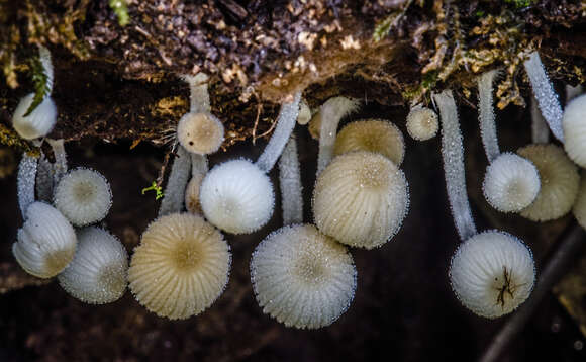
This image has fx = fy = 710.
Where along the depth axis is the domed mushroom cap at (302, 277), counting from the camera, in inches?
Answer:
The camera depth at the domed mushroom cap at (302, 277) is 2.4 in.
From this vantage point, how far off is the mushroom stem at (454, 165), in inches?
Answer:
From the viewpoint of this photo, the mushroom stem at (454, 165) is 2.6 in away.
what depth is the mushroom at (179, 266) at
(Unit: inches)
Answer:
From the viewpoint of this photo, the mushroom at (179, 266) is 2.3 in away.
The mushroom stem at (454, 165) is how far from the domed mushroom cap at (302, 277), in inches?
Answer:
In the real scene, the domed mushroom cap at (302, 277) and the mushroom stem at (454, 165) are separated by 0.7 in, point to point.
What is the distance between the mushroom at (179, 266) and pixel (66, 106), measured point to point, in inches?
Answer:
The 3D distance between the mushroom at (179, 266) and pixel (66, 106) comes to 0.7 in.
